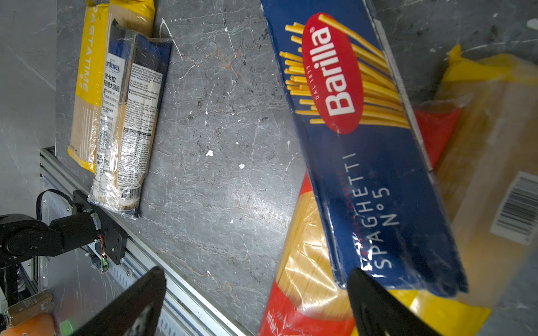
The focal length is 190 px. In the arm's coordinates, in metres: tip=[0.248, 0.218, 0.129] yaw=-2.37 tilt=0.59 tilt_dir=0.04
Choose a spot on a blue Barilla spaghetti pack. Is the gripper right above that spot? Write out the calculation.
Blue Barilla spaghetti pack: at (364, 146)
Spot straight below the gripper: (303, 217)
Gap right in the picture ≈ 0.045 m
Gap up in the picture ≈ 0.062 m
Picture right, in the arm's axes = (cos(yaw), sin(yaw)) = (cos(-2.37), sin(-2.37)) = (-0.717, -0.697)
Picture up, in the arm's axes = (-sin(yaw), cos(yaw)) = (0.697, -0.717)
Move = gap right × picture right + gap up × picture up = 0.045 × (-0.717, -0.697) + 0.062 × (0.697, -0.717) = (0.011, -0.076) m
Goal = tip + move = (0.248, 0.218) + (0.011, -0.076) = (0.259, 0.142) m
Distance to move = √(0.011² + (-0.076)²) = 0.077 m
Lined up (within 0.02 m)? 0.077 ≥ 0.02, so no
